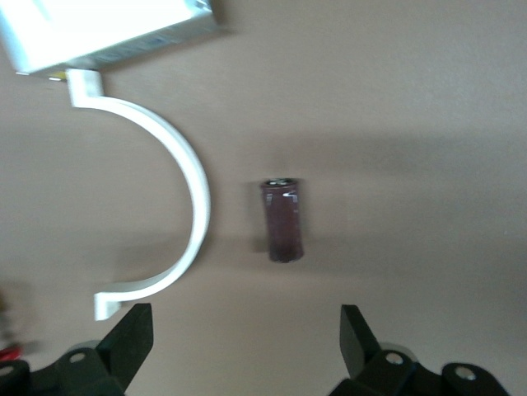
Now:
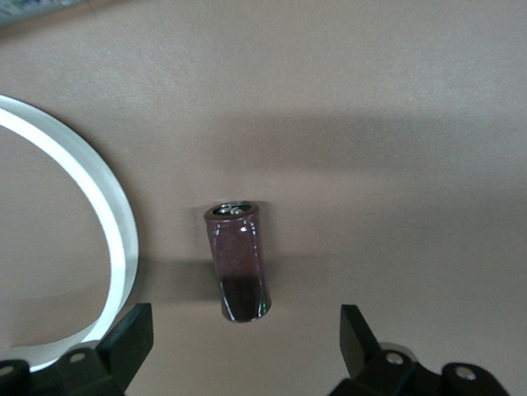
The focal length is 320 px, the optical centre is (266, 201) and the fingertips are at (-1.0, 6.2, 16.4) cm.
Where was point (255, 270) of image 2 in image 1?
[294, 227]
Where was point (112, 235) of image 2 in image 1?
[197, 196]
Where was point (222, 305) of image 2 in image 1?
[269, 252]
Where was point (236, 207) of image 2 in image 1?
[282, 180]
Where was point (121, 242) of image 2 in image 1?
[203, 201]
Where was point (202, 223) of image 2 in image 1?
[257, 192]
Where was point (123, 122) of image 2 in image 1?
[206, 120]
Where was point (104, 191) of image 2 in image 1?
[194, 167]
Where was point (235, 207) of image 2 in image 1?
[282, 180]
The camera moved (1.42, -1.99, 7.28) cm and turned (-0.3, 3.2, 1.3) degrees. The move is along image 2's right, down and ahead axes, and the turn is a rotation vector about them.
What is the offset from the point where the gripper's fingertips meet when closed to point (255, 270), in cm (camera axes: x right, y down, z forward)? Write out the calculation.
In image 1: (294, 227)
Lens distortion: small
Corrected for the turn = (294, 227) rotated by (0.3, -3.2, -1.3) degrees = (277, 225)
Shift in y = 225 - 270 = -45 px
Pixels from centre = 225 - 201 = 24 px
Depth = (focal length × move down - pixels from centre × move ahead) / shift = (320 × (-1.99) - 24 × 7.28) / (-45) = (-636.8 - 174.72) / (-45) = -811.52 / (-45) = 18.0 cm
Right of the camera = (x - centre x) × depth / focal length = (255 - 266) × 18.0 / 320 = -0.6 cm
Down from the camera = (y - centre y) × depth / focal length = (270 - 201) × 18.0 / 320 = 3.9 cm
Offset = (right, down, depth) - fingertips = (-0.6, 3.9, 18.0) - (-1.0, 6.2, 16.4) = (0.4, -2.3, 1.6) cm
Between the fingers? no
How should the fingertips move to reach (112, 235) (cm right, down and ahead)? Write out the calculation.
In image 1: (197, 196)
Lens distortion: small
Corrected for the turn = (197, 196) rotated by (0.3, -3.2, -1.3) degrees = (178, 196)
Shift in x = 178 - 112 = 66 px
Pixels from centre = 178 - 266 = -88 px
Depth = (focal length × move right - pixels from centre × move ahead) / shift = (320 × 1.42 - (-88) × 7.28) / 66 = (454.4 - (-640.64)) / 66 = 1095.04 / 66 = 16.6 cm
Right of the camera = (x - centre x) × depth / focal length = (112 - 266) × 16.6 / 320 = -8.0 cm
Down from the camera = (y - centre y) × depth / focal length = (235 - 201) × 16.6 / 320 = 1.8 cm
Offset = (right, down, depth) - fingertips = (-8.0, 1.8, 16.6) - (-1.0, 6.2, 16.4) = (-7.0, -4.4, 0.2) cm
Between the fingers? no
